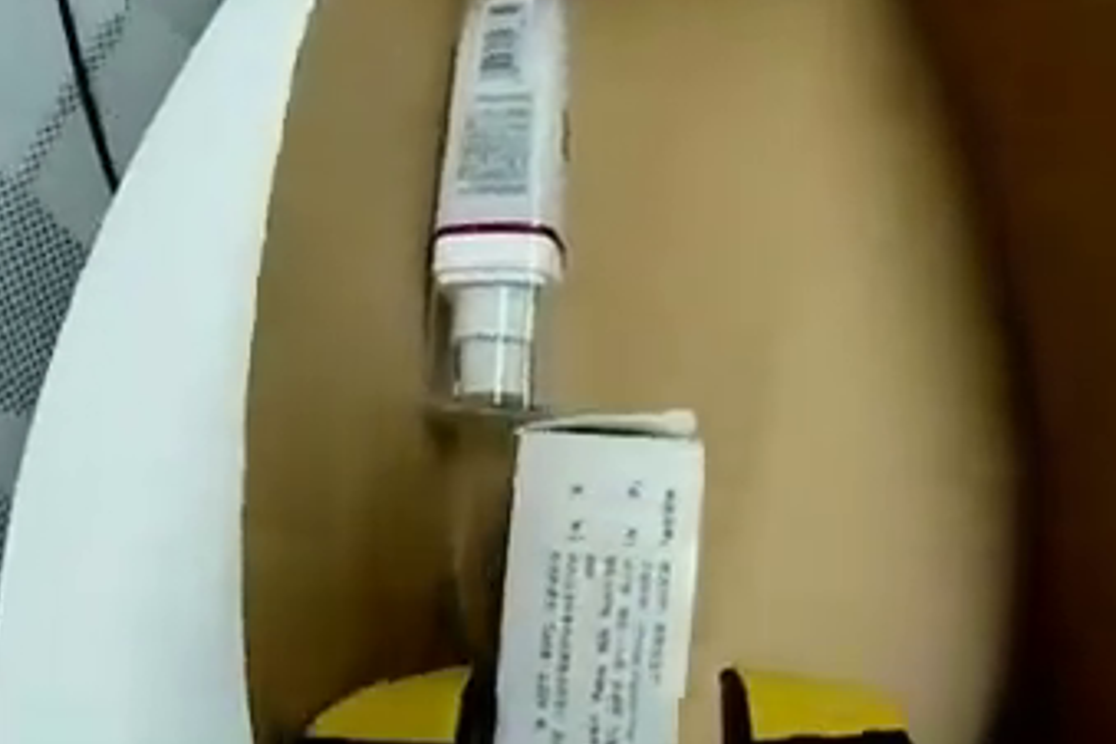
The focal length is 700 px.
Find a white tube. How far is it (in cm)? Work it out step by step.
Location: (502, 176)
Edge pixels: (439, 192), (561, 192)
Size in the image = 561 − 439 = 122 px
Physical size ≈ 2.7 cm
Distance from the camera = focal length × physical size / size in the image = 700 × 2.7 / 122 = 15.5 cm
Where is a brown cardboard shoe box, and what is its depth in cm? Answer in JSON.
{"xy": [939, 120], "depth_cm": 17.3}
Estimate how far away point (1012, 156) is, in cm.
14.6
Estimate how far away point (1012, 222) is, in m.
0.151
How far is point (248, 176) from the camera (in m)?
0.188
